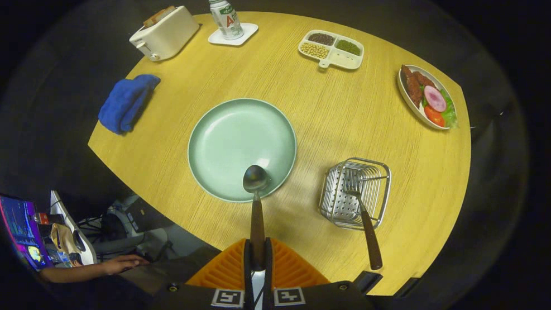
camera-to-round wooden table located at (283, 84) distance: 0.37 meters
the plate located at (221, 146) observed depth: 0.34 meters
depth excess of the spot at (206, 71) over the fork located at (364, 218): 0.21 meters
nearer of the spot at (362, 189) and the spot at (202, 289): the spot at (202, 289)
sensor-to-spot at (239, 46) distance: 0.42 meters
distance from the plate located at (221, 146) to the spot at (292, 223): 0.21 meters
